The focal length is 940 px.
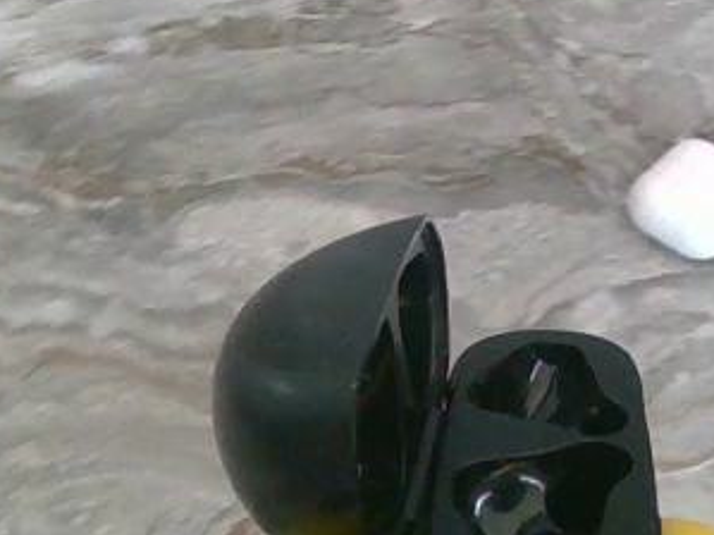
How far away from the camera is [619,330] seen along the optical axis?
322 millimetres

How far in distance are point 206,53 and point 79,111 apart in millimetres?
63

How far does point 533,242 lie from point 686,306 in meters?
0.062

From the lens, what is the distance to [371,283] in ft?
0.269

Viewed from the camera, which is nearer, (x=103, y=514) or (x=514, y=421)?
(x=514, y=421)

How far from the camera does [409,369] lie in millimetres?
88

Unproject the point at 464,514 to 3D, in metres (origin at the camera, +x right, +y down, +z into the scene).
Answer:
(0.009, 0.021, 0.079)

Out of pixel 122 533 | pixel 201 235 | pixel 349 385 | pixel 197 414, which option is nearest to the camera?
pixel 349 385

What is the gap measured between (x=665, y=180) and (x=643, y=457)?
28.9cm

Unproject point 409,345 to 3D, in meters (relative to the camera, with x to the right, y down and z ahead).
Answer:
(0.005, 0.007, 0.092)

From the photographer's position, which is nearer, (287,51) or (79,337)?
(79,337)

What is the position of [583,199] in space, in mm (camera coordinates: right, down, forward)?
(92, -27, 370)

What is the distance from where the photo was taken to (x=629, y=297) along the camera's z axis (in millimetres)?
334

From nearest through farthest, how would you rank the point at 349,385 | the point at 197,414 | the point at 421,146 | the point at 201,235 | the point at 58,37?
the point at 349,385, the point at 197,414, the point at 201,235, the point at 421,146, the point at 58,37

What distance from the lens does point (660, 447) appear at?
28.9 centimetres

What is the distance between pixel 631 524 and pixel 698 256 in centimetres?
29.0

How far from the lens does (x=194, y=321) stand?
12.22 inches

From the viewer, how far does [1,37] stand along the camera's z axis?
0.405 m

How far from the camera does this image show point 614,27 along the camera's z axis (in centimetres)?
46.8

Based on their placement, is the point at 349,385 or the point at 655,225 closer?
the point at 349,385

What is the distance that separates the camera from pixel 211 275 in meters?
0.324

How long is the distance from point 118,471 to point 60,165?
13.1cm

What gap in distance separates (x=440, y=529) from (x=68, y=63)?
1.178 ft
